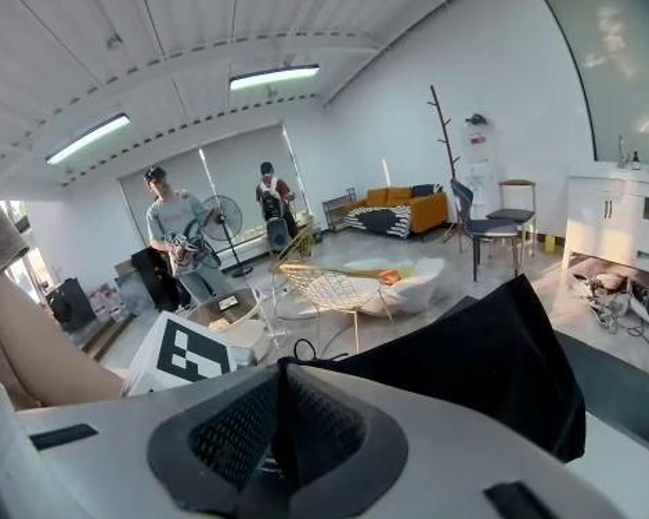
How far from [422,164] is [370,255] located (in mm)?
1598

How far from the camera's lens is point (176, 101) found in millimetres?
2118

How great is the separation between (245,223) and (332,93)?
10.206 feet

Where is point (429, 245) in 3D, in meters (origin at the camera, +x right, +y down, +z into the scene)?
(1.305, -0.173, 2.533)

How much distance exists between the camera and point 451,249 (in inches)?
89.15

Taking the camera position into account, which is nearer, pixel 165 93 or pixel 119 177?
pixel 165 93

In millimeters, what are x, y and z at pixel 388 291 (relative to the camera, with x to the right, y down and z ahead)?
(397, 194, 1293)

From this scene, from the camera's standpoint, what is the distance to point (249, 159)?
3.721 meters

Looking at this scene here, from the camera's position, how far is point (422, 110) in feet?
8.042

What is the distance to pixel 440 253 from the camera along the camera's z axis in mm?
2249

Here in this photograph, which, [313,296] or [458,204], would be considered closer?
[313,296]

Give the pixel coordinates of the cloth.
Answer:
(479, 350)

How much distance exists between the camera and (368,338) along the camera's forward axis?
1.380 m

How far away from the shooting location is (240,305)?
4.365 feet

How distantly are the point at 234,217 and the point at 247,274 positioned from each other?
118.4cm

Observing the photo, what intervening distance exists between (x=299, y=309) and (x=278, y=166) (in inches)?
126.19

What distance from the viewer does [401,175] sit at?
10.837ft

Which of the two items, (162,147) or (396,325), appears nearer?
(396,325)
